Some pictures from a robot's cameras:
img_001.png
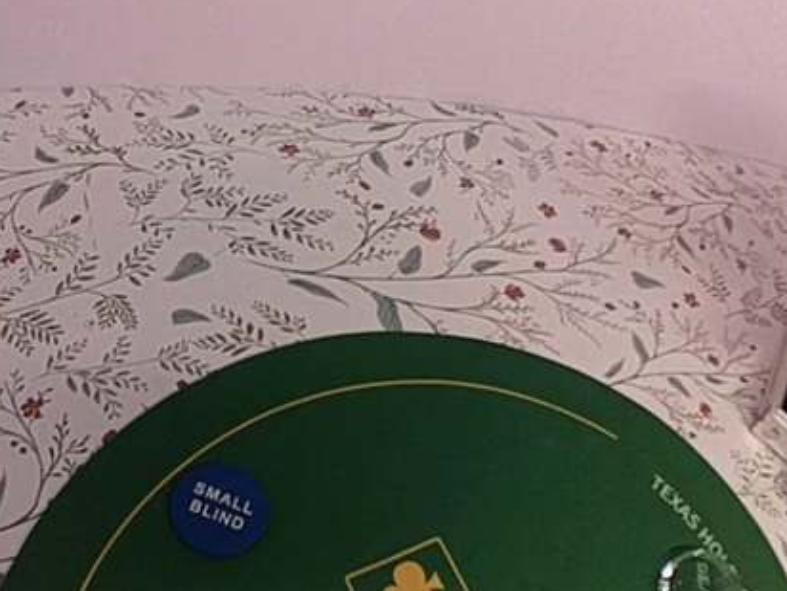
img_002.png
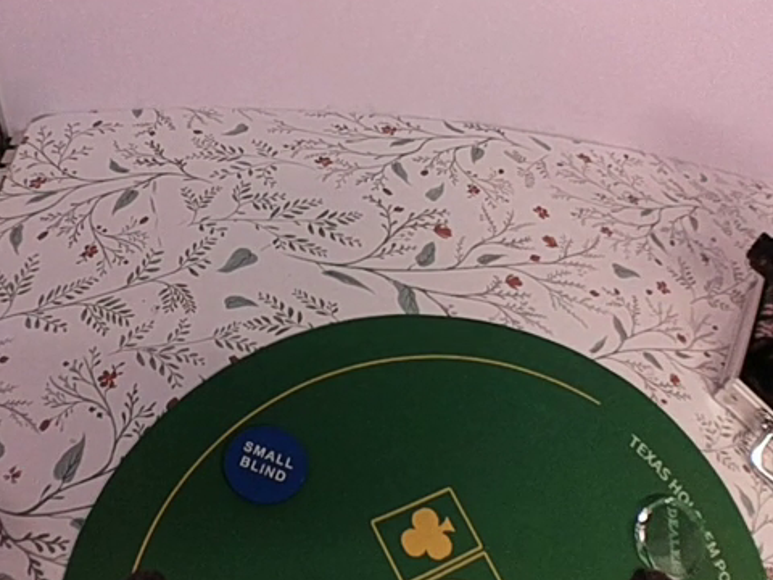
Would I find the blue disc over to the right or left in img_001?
left

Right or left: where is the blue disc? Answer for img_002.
left

